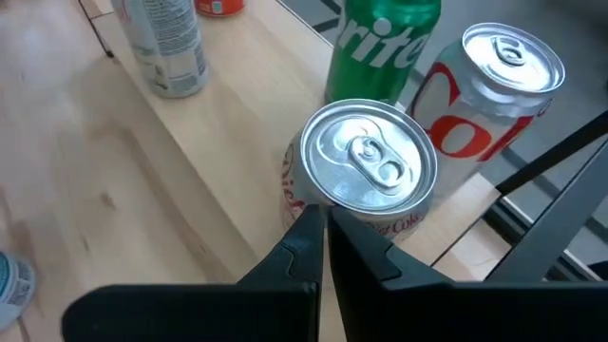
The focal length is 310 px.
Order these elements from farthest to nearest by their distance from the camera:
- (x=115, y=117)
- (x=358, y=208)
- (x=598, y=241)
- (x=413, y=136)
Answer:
(x=598, y=241)
(x=115, y=117)
(x=413, y=136)
(x=358, y=208)

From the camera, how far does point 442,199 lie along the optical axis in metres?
0.238

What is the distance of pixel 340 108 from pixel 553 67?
116 millimetres

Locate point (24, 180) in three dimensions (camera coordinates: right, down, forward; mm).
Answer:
(-254, 10, 278)

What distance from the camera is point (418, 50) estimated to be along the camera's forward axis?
8.51 inches

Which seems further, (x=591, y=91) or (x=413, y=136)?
(x=591, y=91)

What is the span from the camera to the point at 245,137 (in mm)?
268

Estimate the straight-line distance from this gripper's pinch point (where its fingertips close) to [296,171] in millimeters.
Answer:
32

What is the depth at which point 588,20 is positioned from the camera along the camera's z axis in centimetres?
207.3

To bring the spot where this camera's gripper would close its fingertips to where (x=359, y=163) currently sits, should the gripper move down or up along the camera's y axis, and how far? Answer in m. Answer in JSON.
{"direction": "up", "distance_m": 0.021}

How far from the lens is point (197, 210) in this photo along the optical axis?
277mm

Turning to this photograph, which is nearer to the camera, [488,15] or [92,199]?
[92,199]

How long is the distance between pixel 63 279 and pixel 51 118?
175 millimetres

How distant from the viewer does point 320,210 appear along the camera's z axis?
0.100 m

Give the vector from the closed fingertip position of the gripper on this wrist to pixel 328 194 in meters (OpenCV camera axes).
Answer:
(-0.001, -0.008, 0.012)

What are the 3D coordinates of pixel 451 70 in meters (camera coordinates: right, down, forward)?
(0.079, -0.052, 0.163)

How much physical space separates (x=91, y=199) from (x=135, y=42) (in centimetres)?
14.4

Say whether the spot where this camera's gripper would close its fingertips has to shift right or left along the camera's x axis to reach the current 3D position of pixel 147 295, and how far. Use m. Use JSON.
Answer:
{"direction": "left", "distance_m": 0.028}

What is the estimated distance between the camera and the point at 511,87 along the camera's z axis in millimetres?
148

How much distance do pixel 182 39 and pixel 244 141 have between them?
0.304 ft

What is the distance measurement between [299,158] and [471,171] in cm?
13.1

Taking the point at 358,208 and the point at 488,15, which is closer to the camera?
the point at 358,208

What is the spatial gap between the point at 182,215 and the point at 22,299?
0.120 meters

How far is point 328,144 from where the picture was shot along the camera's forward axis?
13.4cm

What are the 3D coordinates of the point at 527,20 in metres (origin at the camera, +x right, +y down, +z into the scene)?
(1.494, -0.984, 2.027)

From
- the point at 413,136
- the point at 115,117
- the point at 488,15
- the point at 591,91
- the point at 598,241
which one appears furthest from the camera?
the point at 488,15

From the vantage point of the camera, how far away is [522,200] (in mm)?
1290
